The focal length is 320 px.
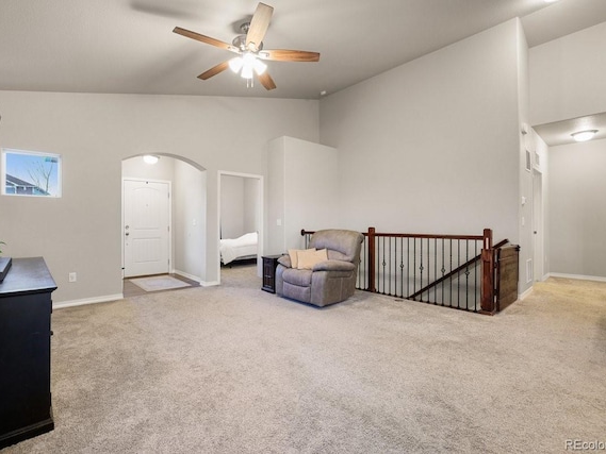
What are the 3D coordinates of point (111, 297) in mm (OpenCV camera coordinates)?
(-2754, 1007, 4499)

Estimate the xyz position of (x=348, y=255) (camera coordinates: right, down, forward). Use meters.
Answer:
(0.65, 0.41, 4.59)

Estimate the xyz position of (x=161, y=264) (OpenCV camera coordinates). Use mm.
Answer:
(-3058, 801, 6787)

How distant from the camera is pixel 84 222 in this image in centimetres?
430

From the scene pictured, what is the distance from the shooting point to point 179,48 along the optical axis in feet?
11.4

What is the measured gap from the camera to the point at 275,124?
627 centimetres

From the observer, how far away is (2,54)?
2.91 m

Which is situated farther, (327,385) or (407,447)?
(327,385)

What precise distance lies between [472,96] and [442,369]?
3.88m

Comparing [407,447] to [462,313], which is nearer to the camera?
[407,447]

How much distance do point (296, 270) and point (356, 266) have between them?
2.92ft

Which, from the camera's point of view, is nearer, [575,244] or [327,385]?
[327,385]

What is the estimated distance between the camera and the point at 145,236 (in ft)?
21.5

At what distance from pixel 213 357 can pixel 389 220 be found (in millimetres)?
3904

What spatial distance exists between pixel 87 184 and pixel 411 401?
15.2 feet

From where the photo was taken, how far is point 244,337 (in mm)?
3082

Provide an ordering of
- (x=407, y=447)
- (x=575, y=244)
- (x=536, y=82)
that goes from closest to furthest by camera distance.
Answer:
(x=407, y=447) < (x=536, y=82) < (x=575, y=244)

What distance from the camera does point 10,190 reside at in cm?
384

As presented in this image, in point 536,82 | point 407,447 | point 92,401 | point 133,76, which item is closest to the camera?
point 407,447

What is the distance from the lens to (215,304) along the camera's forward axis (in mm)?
4283

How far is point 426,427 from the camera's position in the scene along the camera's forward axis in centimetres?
177

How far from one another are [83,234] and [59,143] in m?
1.24

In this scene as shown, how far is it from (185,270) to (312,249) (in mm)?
2993
